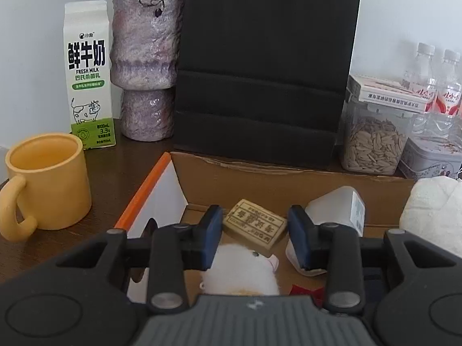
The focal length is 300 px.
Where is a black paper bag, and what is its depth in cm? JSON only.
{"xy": [266, 54], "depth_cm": 42.3}
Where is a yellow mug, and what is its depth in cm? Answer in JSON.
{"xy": [45, 181], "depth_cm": 24.0}
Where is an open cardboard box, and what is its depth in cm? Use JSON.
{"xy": [291, 181], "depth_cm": 31.7}
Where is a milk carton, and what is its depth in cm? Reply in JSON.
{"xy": [88, 74], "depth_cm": 39.4}
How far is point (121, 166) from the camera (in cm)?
40.8
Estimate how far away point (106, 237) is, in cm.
8.6
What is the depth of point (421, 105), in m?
0.358
